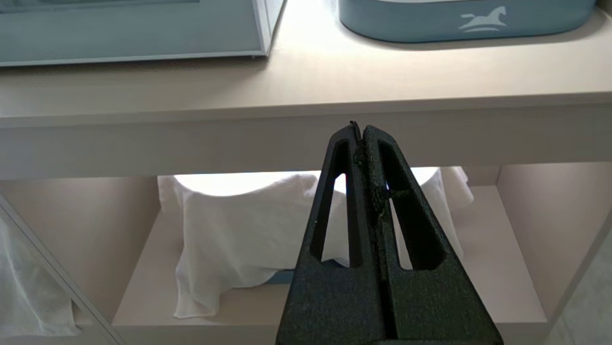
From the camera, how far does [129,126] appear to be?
1.560 ft

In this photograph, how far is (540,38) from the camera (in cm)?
49.5

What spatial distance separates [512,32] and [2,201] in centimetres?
70.7

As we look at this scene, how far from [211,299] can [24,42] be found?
52.7 centimetres

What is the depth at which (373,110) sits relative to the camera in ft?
1.439

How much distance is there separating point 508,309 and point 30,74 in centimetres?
84.9

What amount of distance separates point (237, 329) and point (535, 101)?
2.148 feet

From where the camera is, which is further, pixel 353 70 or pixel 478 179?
pixel 478 179

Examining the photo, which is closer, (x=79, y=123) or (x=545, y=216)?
(x=79, y=123)

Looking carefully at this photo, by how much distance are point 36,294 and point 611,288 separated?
1478mm

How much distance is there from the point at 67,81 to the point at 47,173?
0.389 feet

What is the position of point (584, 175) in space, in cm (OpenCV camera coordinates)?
(41.4, 0.4, 60.3)

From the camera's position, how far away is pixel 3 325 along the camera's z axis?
0.846 metres

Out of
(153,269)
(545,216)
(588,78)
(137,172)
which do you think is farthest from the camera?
(153,269)

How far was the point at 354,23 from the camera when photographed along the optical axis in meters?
0.538

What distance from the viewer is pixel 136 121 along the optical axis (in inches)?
18.39

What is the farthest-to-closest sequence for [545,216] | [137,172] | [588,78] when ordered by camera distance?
[545,216] → [137,172] → [588,78]

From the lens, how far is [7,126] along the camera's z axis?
0.484 meters

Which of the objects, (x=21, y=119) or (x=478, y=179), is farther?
(x=478, y=179)

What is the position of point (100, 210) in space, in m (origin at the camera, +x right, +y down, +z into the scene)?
(-0.382, 0.070, 0.806)

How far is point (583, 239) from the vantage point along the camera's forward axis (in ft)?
2.014

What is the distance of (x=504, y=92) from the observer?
0.422 m

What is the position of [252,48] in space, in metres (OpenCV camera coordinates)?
(-0.061, -0.144, 0.490)
